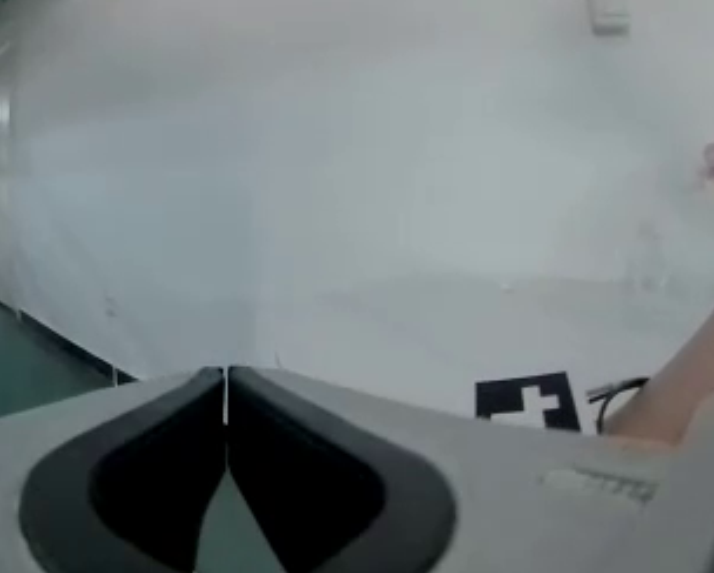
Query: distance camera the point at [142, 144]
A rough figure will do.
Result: 44 in
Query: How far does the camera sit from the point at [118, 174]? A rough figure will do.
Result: 47 in
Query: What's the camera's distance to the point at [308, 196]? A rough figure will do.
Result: 38 in
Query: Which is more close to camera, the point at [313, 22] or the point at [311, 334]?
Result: The point at [313, 22]
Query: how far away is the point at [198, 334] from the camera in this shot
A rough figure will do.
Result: 49 in
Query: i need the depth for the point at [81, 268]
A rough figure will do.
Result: 56 in
